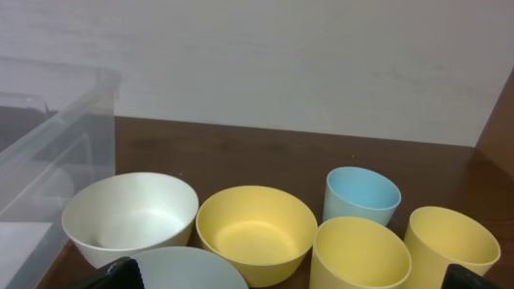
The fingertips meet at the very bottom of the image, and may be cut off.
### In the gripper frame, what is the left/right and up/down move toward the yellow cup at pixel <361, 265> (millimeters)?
right by 67mm; down by 123mm

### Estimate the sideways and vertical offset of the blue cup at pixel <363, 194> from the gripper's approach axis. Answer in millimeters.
right by 85mm; down by 98mm

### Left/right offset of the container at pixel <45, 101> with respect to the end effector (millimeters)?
left by 278mm

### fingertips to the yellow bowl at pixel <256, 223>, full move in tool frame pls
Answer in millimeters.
left by 37mm; down by 135mm; forward by 237mm

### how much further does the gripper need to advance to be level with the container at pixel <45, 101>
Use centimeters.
28.3cm

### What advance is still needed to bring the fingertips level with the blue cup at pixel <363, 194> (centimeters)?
24.0cm

